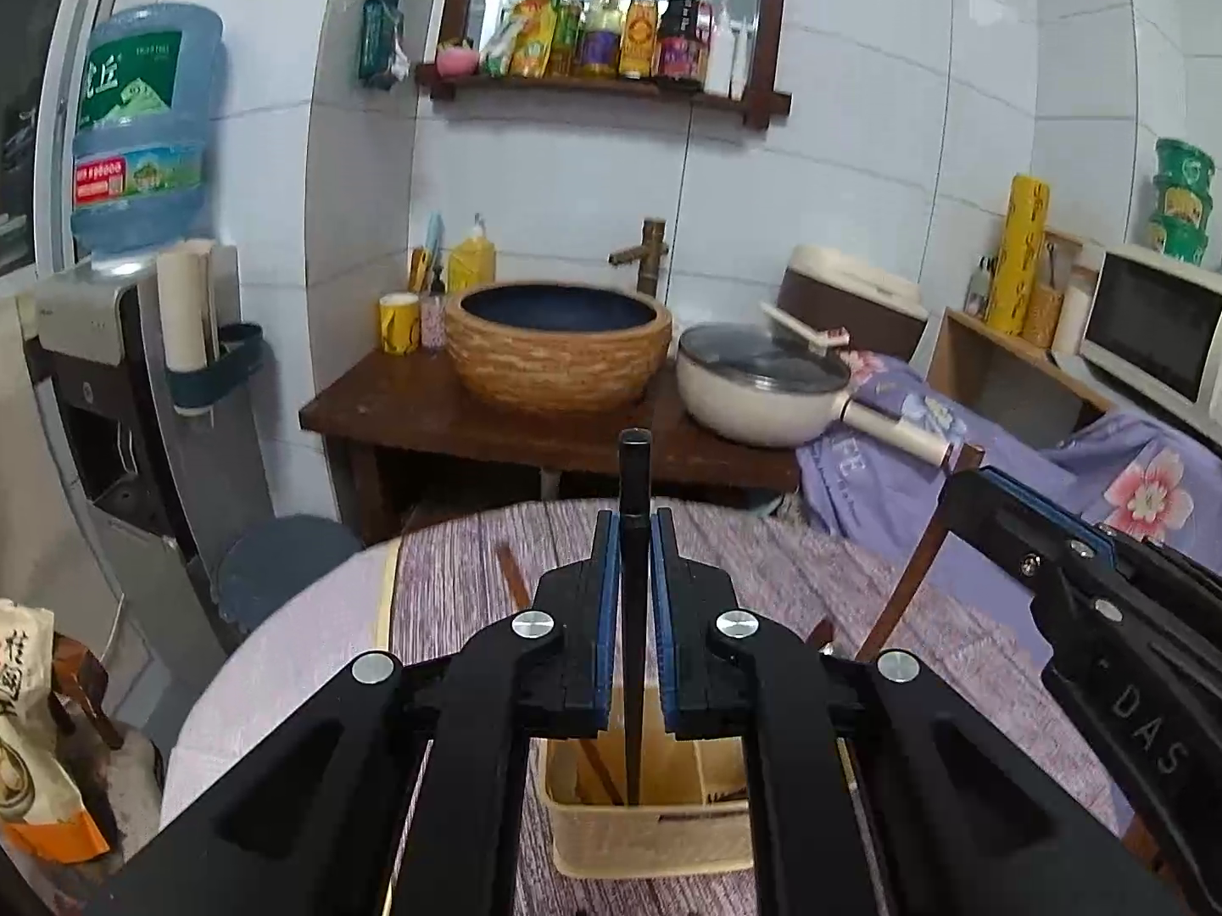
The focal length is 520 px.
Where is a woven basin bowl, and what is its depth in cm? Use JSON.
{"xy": [527, 345], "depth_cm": 70.5}
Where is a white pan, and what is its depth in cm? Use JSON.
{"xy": [757, 388], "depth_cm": 71.0}
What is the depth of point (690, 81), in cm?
84.3
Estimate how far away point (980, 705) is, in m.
0.337
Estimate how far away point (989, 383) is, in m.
1.119
